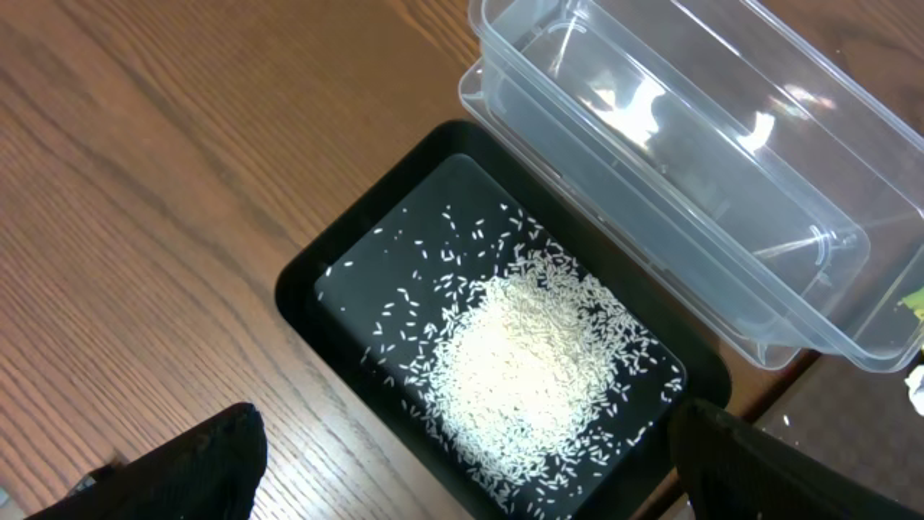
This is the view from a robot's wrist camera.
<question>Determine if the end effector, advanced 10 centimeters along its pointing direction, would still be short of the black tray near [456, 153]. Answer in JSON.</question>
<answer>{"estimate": true}</answer>
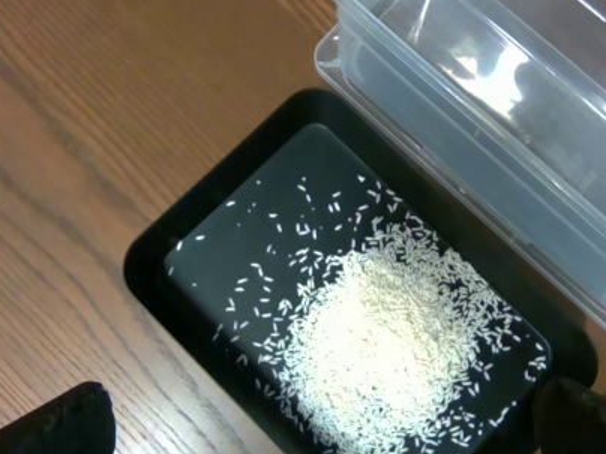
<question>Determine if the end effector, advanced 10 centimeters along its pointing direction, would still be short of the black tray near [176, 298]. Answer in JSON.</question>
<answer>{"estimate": true}</answer>
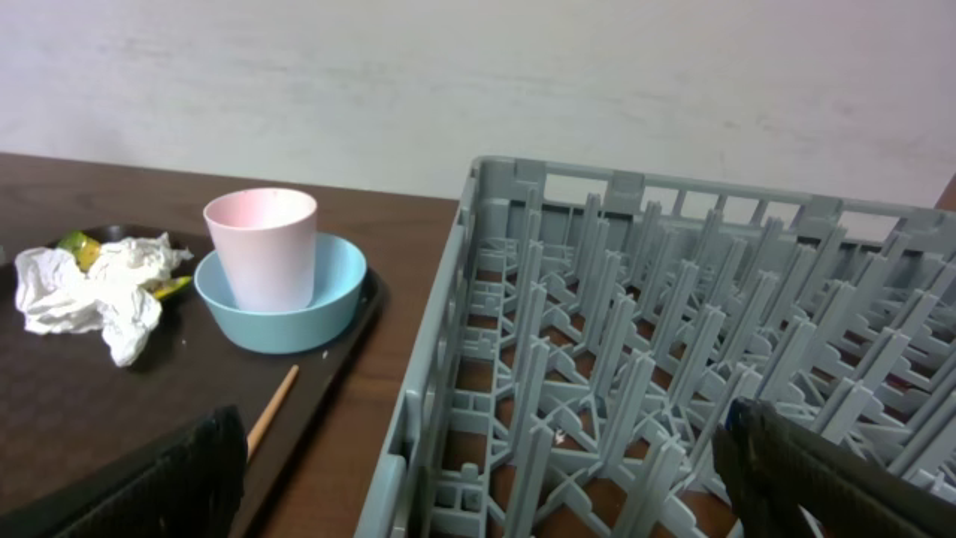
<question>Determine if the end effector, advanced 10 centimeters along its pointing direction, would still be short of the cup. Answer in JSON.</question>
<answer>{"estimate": true}</answer>
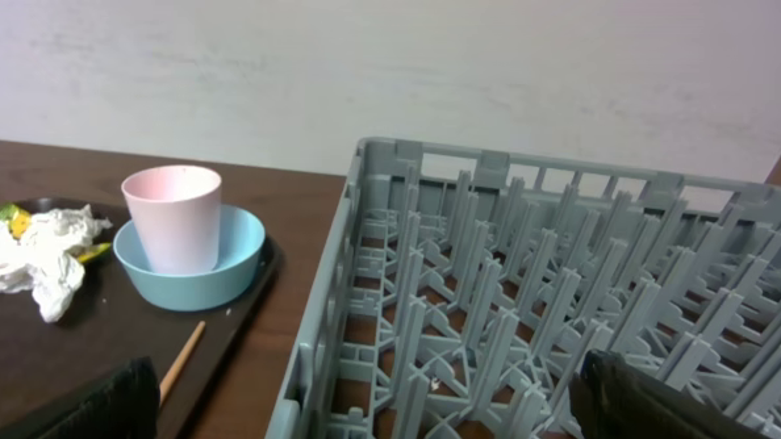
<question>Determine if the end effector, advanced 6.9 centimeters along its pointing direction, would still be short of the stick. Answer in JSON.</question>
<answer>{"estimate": true}</answer>
